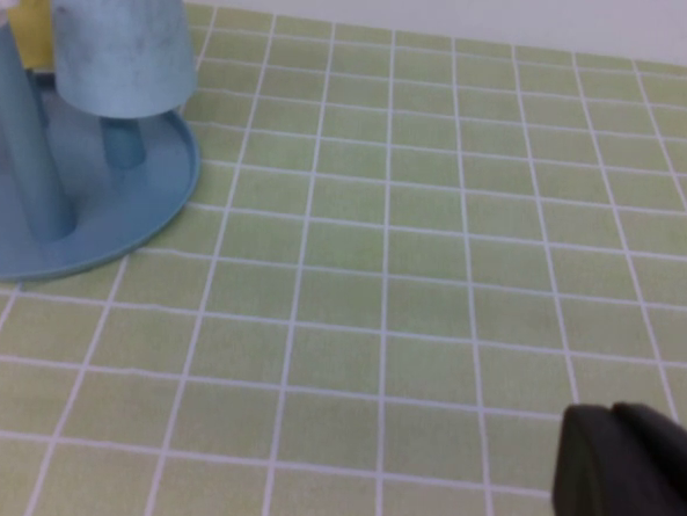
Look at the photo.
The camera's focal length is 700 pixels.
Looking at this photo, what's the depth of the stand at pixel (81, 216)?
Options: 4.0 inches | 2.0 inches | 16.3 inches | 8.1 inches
16.3 inches
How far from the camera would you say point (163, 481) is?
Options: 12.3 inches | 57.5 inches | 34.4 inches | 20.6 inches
12.3 inches
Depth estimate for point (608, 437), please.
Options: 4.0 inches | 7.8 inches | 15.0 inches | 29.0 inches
4.0 inches
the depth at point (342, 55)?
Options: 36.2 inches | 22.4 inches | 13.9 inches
22.4 inches
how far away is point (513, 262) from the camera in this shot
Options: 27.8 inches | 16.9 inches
16.9 inches
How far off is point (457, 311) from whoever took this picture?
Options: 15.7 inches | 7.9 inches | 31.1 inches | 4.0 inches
15.7 inches
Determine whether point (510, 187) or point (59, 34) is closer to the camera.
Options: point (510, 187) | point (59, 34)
point (59, 34)
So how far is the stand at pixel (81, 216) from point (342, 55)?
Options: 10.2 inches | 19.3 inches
10.2 inches
